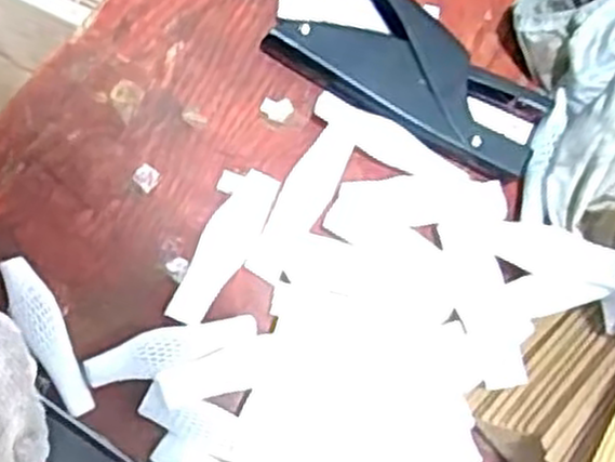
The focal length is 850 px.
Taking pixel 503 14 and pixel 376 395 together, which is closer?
pixel 376 395

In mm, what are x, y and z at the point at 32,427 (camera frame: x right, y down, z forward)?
(-93, 67, 278)

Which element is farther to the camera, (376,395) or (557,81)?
(557,81)

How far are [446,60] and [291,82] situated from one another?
0.085 m

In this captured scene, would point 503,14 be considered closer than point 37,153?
No

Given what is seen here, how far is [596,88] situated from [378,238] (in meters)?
0.134

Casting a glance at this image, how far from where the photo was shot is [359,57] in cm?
48.0

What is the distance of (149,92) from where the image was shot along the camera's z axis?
18.81 inches

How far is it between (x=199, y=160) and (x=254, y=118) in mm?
40

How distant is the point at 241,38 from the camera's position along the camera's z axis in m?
0.493

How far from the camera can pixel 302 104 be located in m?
0.498

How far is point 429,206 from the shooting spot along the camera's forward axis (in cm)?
47.7

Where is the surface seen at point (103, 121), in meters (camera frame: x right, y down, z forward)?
(-0.114, -0.061, 0.469)

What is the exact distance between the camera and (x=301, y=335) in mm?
458

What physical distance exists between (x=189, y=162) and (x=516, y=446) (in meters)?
0.225

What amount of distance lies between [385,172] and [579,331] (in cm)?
12.9

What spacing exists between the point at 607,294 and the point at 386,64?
16.2 centimetres

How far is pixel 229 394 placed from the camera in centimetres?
44.2

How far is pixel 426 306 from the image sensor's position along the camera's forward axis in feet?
1.525

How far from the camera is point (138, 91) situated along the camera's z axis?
18.80 inches

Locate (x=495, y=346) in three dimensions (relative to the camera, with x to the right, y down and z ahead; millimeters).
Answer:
(96, 61, 466)
